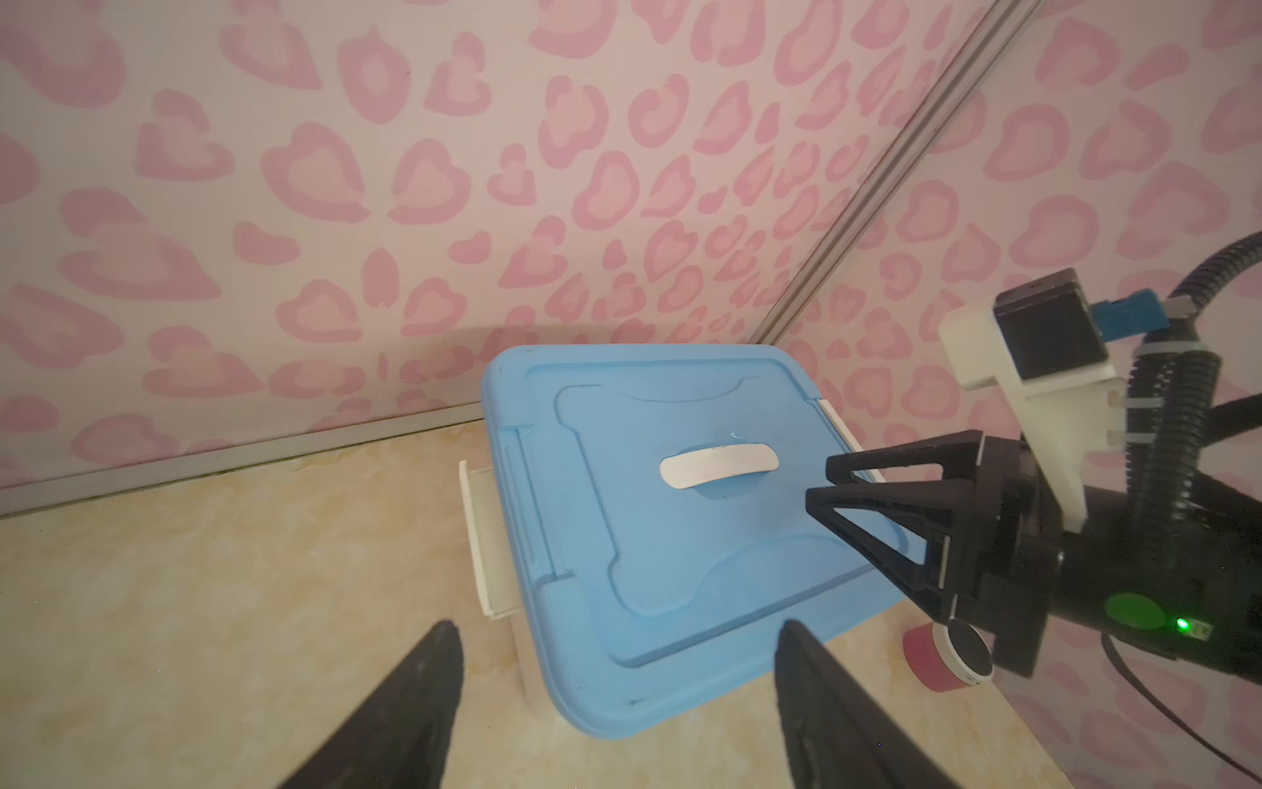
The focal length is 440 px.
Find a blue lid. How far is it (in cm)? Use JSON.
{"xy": [668, 579], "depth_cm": 26.4}
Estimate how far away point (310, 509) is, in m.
0.384
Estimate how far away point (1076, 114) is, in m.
0.453
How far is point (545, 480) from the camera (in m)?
0.279
